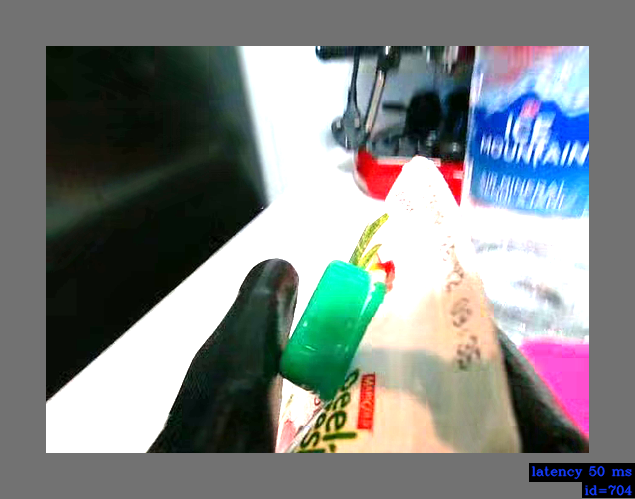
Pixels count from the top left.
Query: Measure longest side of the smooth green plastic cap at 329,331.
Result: 3.2 cm
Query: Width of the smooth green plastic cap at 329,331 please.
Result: 1.5 cm
